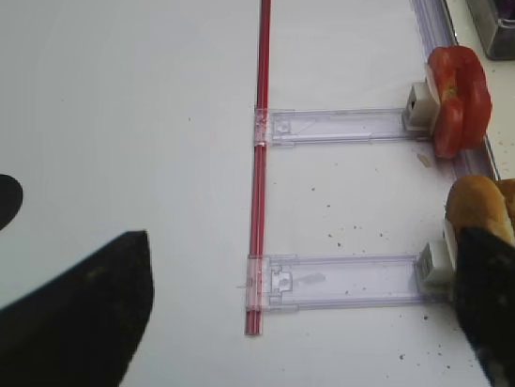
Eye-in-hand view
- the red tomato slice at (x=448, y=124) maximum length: 1.8 inches
